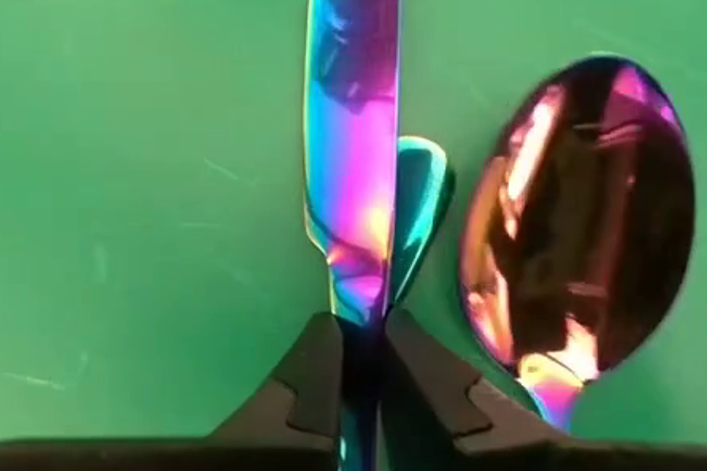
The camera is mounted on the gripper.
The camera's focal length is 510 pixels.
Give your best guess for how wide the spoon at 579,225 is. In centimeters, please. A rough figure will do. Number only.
5
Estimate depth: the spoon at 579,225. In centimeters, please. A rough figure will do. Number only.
9
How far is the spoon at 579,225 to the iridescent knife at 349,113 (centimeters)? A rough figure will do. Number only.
5
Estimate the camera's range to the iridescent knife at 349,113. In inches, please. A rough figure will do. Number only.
4
